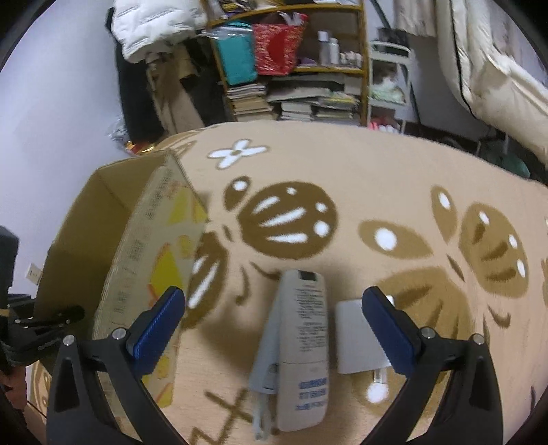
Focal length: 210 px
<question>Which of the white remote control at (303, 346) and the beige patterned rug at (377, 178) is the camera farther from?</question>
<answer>beige patterned rug</answer>
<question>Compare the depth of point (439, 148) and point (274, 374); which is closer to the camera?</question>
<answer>point (274, 374)</answer>
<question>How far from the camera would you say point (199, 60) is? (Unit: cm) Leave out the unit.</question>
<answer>80.4</answer>
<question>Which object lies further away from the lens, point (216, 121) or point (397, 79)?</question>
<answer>point (216, 121)</answer>
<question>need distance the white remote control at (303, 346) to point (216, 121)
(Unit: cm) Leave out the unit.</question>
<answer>118.1</answer>
